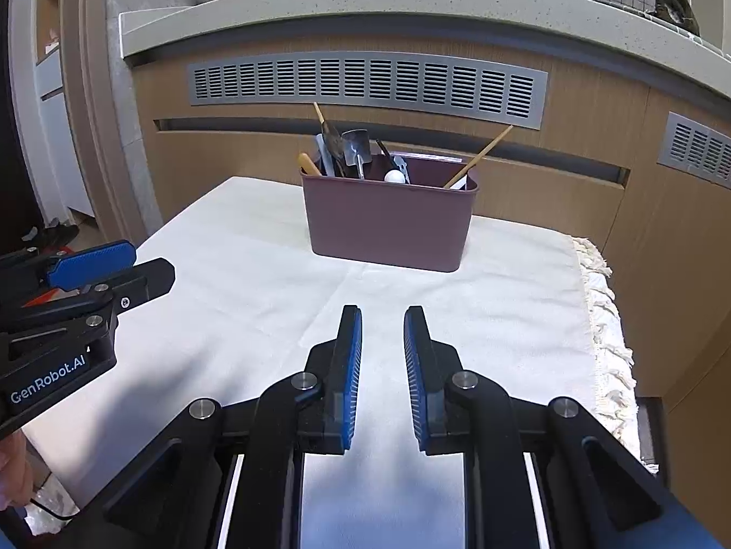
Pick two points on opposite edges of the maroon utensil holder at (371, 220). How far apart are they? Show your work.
True span ≈ 18.0 cm
Opposite edges: (304, 200), (470, 219)
Span in pixels = √((470 - 304)² + (219 - 200)²) = 167 px
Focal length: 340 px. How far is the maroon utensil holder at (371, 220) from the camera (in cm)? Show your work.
Distance from the camera = focal length × true span / span in pixels = 340 × 18.0 / 167 = 36.6 cm
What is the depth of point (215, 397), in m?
0.230
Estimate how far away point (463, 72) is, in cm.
39.2
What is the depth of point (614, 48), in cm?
29.1
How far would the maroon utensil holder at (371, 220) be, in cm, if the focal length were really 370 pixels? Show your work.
Distance from the camera = focal length × true span / span in pixels = 370 × 18.0 / 167 = 39.9 cm
